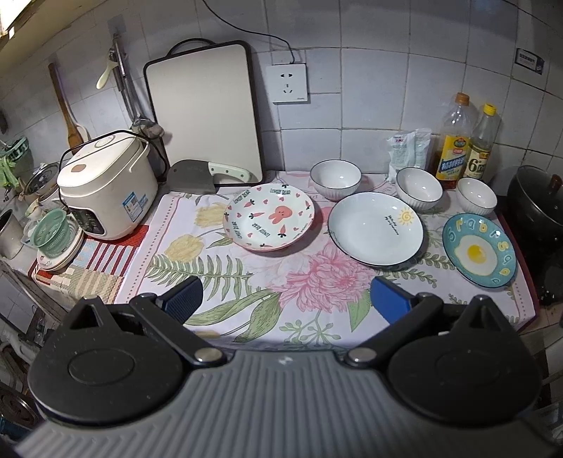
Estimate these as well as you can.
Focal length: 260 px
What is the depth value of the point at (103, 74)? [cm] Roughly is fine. 45 centimetres from the camera.
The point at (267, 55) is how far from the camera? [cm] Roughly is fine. Around 50 centimetres.
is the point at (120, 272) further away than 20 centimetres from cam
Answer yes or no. Yes
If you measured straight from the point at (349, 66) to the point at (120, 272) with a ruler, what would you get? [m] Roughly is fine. Approximately 0.71 metres.
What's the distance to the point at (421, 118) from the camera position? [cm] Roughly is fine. 56 centimetres, roughly.
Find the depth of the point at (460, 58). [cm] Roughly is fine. The camera is 42 centimetres from the point at (460, 58).
